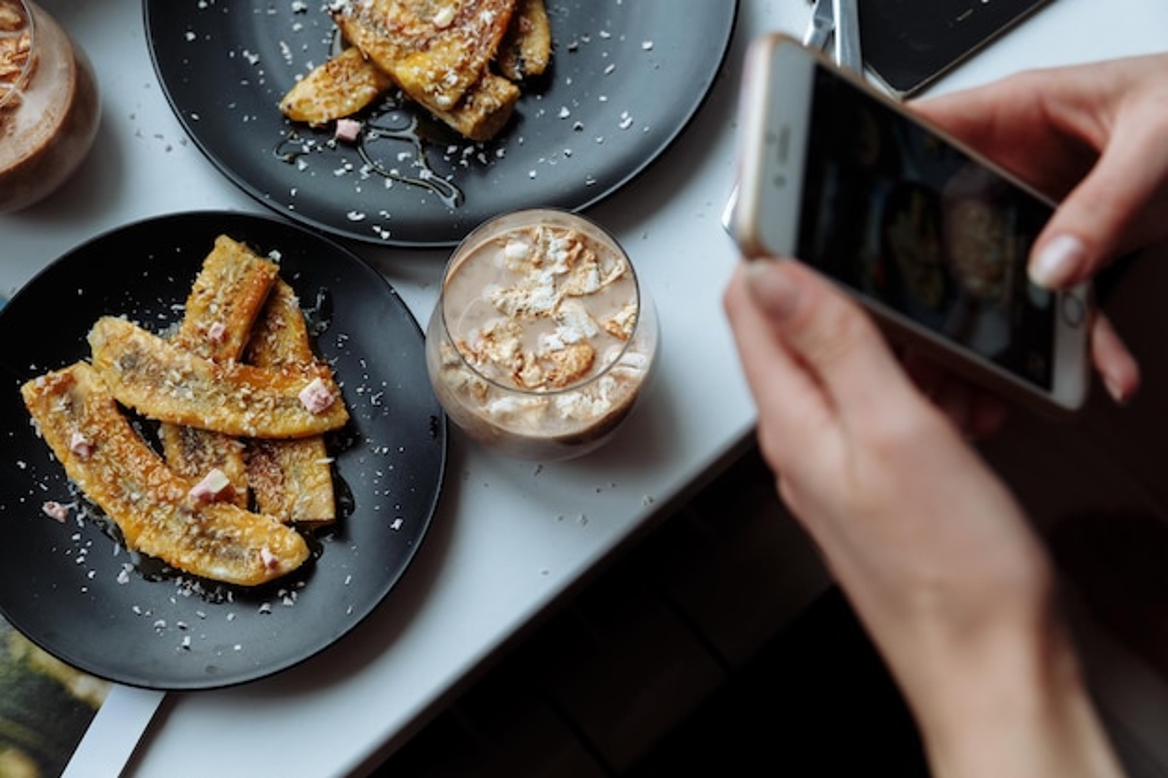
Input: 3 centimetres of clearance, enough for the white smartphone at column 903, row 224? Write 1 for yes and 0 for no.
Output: 0
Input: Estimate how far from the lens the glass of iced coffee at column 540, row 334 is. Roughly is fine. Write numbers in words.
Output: sixty-nine centimetres
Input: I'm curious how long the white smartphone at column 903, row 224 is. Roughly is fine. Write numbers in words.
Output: fifteen centimetres
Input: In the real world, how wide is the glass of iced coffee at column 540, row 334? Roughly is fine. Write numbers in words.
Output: nine centimetres
